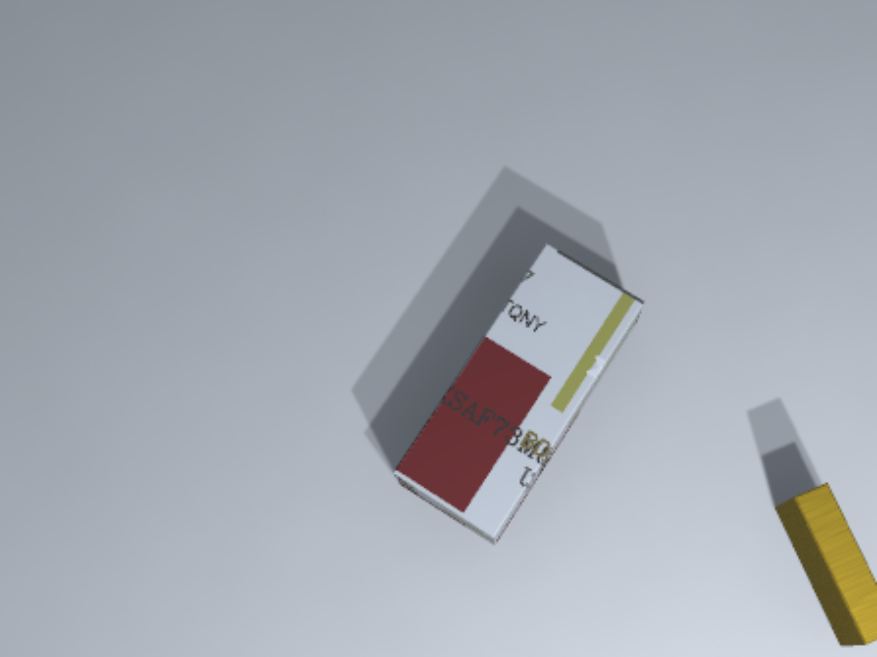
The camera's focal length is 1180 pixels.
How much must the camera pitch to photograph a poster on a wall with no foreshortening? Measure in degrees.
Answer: 74
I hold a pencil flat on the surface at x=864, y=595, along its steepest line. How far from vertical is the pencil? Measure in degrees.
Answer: 90
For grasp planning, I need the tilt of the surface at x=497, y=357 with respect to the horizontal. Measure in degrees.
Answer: 0
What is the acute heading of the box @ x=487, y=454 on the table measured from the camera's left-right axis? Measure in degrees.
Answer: 57
